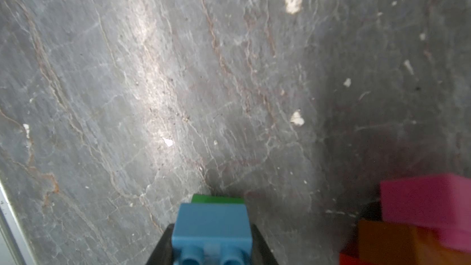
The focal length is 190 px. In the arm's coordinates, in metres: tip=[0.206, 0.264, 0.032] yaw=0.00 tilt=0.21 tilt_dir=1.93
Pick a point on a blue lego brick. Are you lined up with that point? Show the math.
Blue lego brick: pixel (212, 240)
Where the gripper would land: (215, 232)
Error right in the picture ~ 0.000 m
Error up in the picture ~ 0.014 m (measured parallel to the ground, though from here the point appears below the landing spot)
Picture right, in the arm's axes = (cos(yaw), sin(yaw)) = (cos(0.00), sin(0.00)) = (1.000, 0.000)
Picture up, in the arm's axes = (-sin(yaw), cos(yaw)) = (0.000, 1.000)
Move = error right * picture right + error up * picture up = 0.000 * (1.000, 0.000) + 0.014 * (0.000, 1.000) = (0.000, 0.014) m
Goal = tip + move = (0.206, 0.264) + (0.000, 0.014) = (0.206, 0.278) m
Length of the move = sqrt(0.000**2 + 0.014**2) = 0.014 m
Lined up (within 0.02 m)? 0.014 < 0.02, so yes
